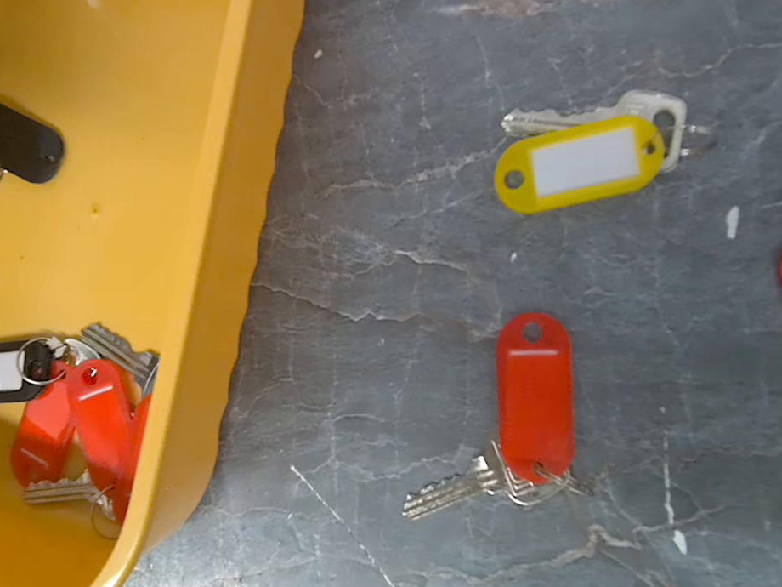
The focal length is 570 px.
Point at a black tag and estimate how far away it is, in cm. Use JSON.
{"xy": [23, 145], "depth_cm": 22.9}
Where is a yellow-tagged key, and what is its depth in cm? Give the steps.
Position in the image: (601, 160)
Endpoints: (572, 127), (588, 201)
Size in pixels = √((588 − 572)² + (201 − 127)²) = 76 px
Physical size ≈ 2.2 cm
Depth = focal length × physical size ÷ size in pixels = 570 × 2.2 ÷ 76 = 16.5 cm
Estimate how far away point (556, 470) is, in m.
0.174
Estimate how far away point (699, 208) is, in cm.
17.3
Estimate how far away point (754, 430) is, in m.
0.166
